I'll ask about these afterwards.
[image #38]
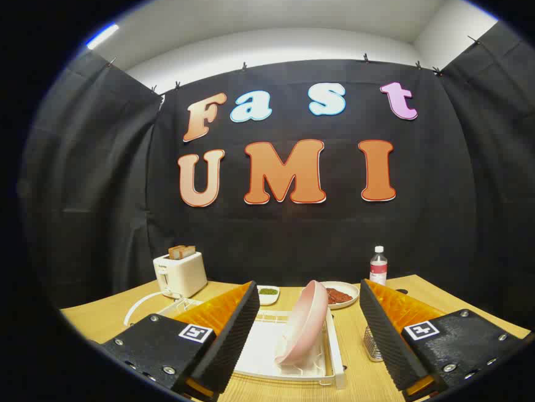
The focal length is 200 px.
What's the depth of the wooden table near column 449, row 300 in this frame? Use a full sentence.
The wooden table near column 449, row 300 lies at roughly 339 mm from the camera.
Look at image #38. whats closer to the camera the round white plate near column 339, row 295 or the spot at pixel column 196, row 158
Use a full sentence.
Looking at the round white plate near column 339, row 295 and the spot at pixel column 196, row 158, the camera sits closer to the round white plate near column 339, row 295.
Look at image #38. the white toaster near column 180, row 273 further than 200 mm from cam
yes
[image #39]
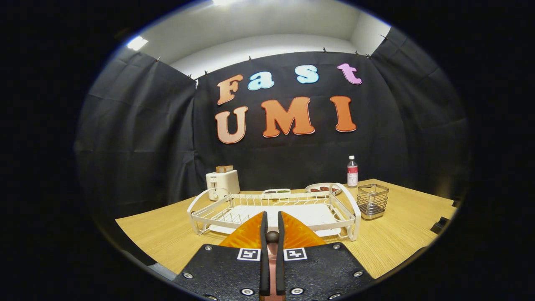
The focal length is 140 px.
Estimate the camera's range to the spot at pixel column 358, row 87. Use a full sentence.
The camera's distance to the spot at pixel column 358, row 87 comes out to 797 mm.
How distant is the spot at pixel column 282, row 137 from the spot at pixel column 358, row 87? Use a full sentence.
In the real scene, the spot at pixel column 358, row 87 and the spot at pixel column 282, row 137 are separated by 812 mm, point to point.
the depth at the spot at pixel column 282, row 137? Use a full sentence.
From the viewpoint of this photo, the spot at pixel column 282, row 137 is 909 mm away.
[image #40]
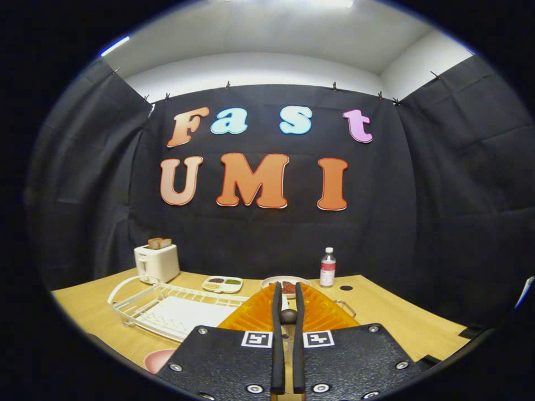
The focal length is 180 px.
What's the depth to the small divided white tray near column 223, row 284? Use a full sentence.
From where the picture was taken, the small divided white tray near column 223, row 284 is about 644 mm away.
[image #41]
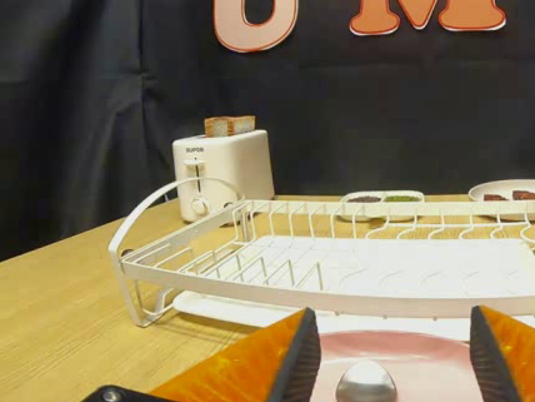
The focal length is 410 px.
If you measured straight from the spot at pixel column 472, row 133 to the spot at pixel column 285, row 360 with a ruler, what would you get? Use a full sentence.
The 3D distance between the spot at pixel column 472, row 133 and the spot at pixel column 285, row 360 comes to 815 mm.
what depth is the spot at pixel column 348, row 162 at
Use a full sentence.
The z-distance from the camera to the spot at pixel column 348, row 162 is 916 mm.
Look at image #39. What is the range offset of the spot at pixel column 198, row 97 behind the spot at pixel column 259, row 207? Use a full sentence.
With the spot at pixel column 259, row 207 set to zero depth, the spot at pixel column 198, row 97 sits at 552 mm.
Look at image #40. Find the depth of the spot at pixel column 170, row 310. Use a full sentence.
The photo places the spot at pixel column 170, row 310 at a depth of 373 mm.
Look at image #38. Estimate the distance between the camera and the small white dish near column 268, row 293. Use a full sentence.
The camera is separated from the small white dish near column 268, row 293 by 661 mm.
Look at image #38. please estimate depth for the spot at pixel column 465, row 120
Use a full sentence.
The estimated depth of the spot at pixel column 465, row 120 from the camera is 579 mm.
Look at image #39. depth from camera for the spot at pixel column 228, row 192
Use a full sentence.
The spot at pixel column 228, row 192 is at a depth of 626 mm.
